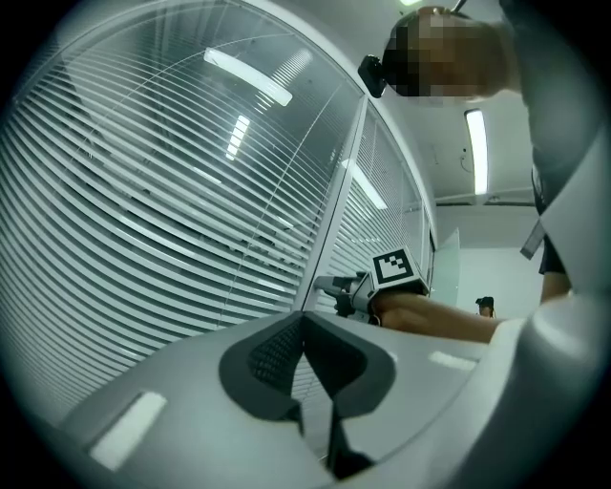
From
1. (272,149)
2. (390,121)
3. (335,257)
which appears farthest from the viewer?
(390,121)

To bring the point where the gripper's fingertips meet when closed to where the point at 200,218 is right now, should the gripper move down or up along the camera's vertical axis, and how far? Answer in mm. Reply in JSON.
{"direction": "up", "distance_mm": 99}

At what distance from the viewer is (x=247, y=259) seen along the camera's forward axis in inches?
11.05

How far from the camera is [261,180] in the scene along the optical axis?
0.994ft

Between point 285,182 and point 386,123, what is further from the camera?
point 386,123

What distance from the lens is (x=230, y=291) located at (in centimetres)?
25.3

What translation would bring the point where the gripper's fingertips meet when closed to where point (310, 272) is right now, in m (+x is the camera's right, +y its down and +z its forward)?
(0.002, 0.020, 0.243)

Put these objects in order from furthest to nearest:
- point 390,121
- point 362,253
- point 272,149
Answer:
point 390,121 > point 362,253 > point 272,149

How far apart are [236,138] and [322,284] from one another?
15.04 inches

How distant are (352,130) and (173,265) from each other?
0.751 metres

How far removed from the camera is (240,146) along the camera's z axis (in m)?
0.266

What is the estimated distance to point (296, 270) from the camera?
1.137 feet

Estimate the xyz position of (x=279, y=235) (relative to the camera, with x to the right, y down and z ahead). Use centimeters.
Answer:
(-6.3, -1.8, 32.5)

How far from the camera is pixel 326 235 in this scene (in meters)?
0.379

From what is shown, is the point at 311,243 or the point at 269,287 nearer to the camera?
the point at 269,287

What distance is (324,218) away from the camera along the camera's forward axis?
0.399 metres

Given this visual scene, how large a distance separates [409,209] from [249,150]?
3.845 ft

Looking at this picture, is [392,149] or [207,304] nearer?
[207,304]

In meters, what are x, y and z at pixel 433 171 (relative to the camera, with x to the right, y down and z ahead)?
(2.640, -1.495, 2.228)

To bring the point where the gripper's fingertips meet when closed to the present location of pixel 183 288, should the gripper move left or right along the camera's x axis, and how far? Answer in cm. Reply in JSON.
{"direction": "left", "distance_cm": 22.7}

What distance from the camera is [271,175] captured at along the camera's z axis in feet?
1.039

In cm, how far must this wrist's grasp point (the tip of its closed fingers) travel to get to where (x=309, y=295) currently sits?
23.5

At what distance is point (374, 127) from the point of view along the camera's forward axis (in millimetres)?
724

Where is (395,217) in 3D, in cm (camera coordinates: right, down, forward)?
(53.4, -15.6, 77.8)

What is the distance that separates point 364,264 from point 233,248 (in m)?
0.463

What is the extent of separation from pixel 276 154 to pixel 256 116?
0.114m

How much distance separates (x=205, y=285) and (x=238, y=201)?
6.78 inches
